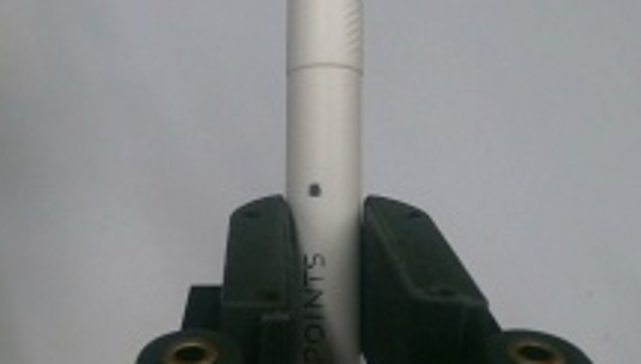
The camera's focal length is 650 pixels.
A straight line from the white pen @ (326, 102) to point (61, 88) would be 23.7 cm long.
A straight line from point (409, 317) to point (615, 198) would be 28.3 cm long.
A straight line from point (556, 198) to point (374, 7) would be 14.5 cm long.
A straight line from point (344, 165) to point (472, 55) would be 28.8 cm long.
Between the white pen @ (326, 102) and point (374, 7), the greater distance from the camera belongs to point (374, 7).
